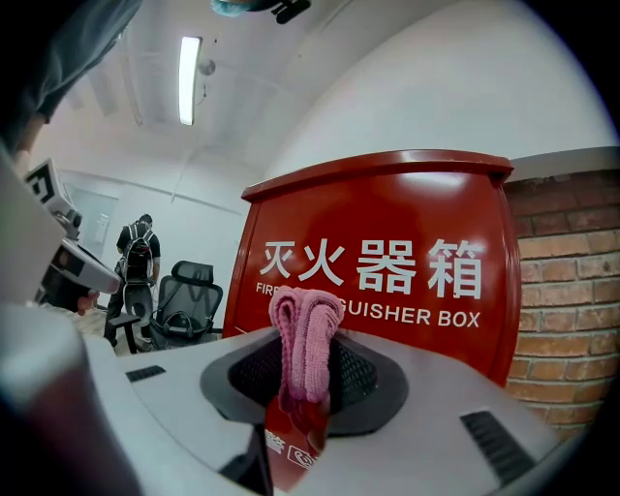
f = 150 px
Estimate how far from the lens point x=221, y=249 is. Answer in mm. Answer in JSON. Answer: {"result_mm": 2268}
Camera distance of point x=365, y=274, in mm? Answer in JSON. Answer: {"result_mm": 117}
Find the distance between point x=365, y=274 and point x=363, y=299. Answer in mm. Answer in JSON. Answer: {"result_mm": 21}
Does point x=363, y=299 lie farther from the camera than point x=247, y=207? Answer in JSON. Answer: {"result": false}
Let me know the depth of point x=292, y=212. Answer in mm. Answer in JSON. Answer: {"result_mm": 174}
